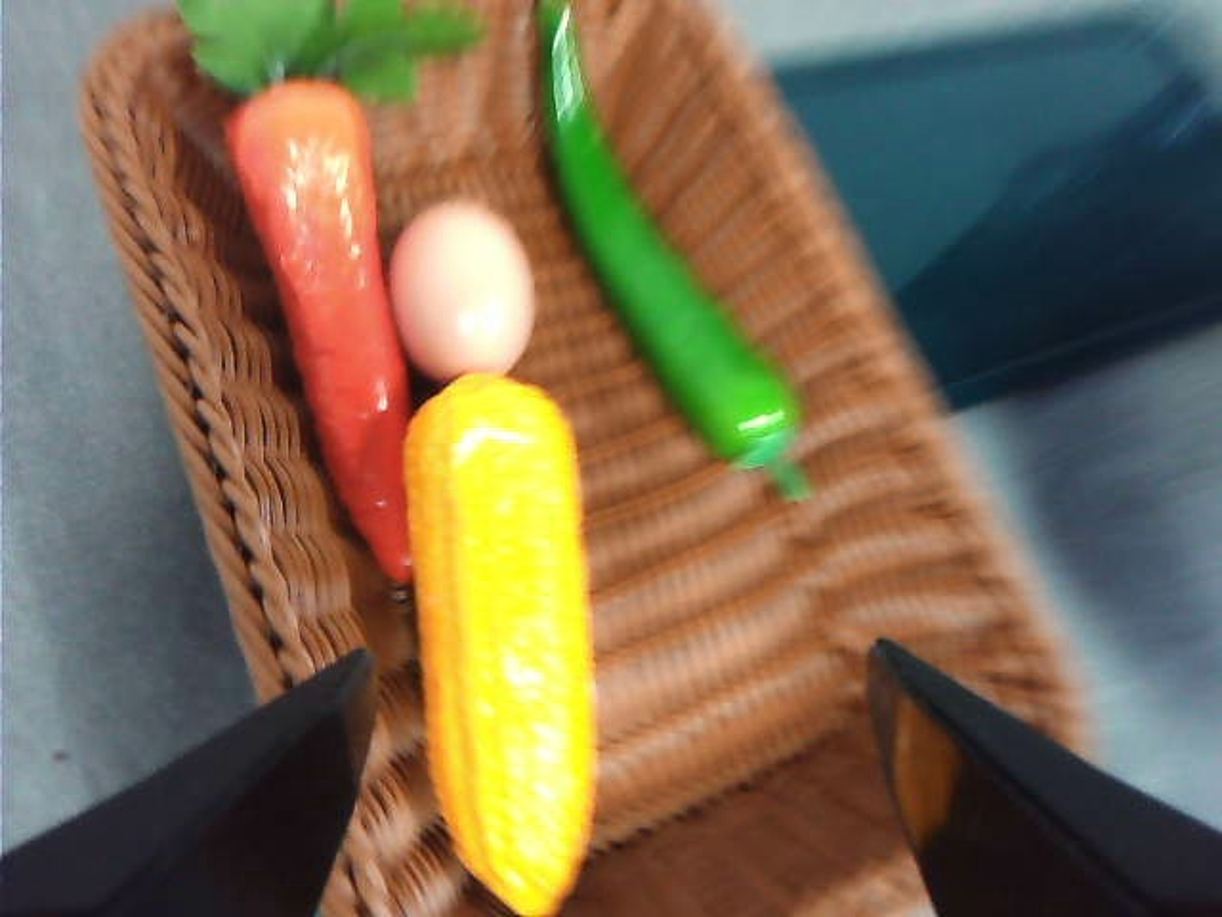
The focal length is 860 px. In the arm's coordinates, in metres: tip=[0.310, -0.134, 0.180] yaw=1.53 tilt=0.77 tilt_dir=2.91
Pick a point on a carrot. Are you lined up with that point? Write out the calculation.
Carrot: pixel (298, 134)
Where the gripper would land if lowered vertically: (556, 732)
Offset right in the picture ≈ -0.077 m
Offset up in the picture ≈ 0.151 m
Picture right, in the arm's axes = (cos(yaw), sin(yaw)) = (cos(1.53), sin(1.53)) = (0.041, 0.999)
Picture up, in the arm's axes = (-sin(yaw), cos(yaw)) = (-0.999, 0.041)
Move = offset right × picture right + offset up × picture up = -0.077 × (0.041, 0.999) + 0.151 × (-0.999, 0.041) = (-0.154, -0.071) m
Target = tip + move = (0.310, -0.134) + (-0.154, -0.071) = (0.156, -0.205) m
Length of the move = √((-0.154)² + (-0.071)²) = 0.170 m
Lined up (within 0.02 m)? 0.170 ≥ 0.02, so no
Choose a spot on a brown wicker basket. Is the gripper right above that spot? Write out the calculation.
Brown wicker basket: pixel (739, 600)
Where the gripper would land if lowered vertically: (556, 732)
Offset right in the picture ≈ 0.063 m
Offset up in the picture ≈ 0.046 m
Picture right, in the arm's axes = (cos(yaw), sin(yaw)) = (cos(1.53), sin(1.53)) = (0.041, 0.999)
Picture up, in the arm's axes = (-sin(yaw), cos(yaw)) = (-0.999, 0.041)
Move = offset right × picture right + offset up × picture up = 0.063 × (0.041, 0.999) + 0.046 × (-0.999, 0.041) = (-0.043, 0.065) m
Target = tip + move = (0.310, -0.134) + (-0.043, 0.065) = (0.267, -0.069) m
Length of the move = √((-0.043)² + 0.065²) = 0.078 m
Lined up (within 0.02 m)? 0.078 ≥ 0.02, so no
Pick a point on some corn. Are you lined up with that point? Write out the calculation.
Corn: pixel (493, 488)
Where the gripper would land if lowered vertically: (556, 732)
Offset right in the picture ≈ -0.019 m
Offset up in the picture ≈ 0.060 m
Picture right, in the arm's axes = (cos(yaw), sin(yaw)) = (cos(1.53), sin(1.53)) = (0.041, 0.999)
Picture up, in the arm's axes = (-sin(yaw), cos(yaw)) = (-0.999, 0.041)
Move = offset right × picture right + offset up × picture up = -0.019 × (0.041, 0.999) + 0.060 × (-0.999, 0.041) = (-0.061, -0.017) m
Target = tip + move = (0.310, -0.134) + (-0.061, -0.017) = (0.249, -0.151) m
Length of the move = √((-0.061)² + (-0.017)²) = 0.063 m
Lined up (within 0.02 m)? 0.063 ≥ 0.02, so no
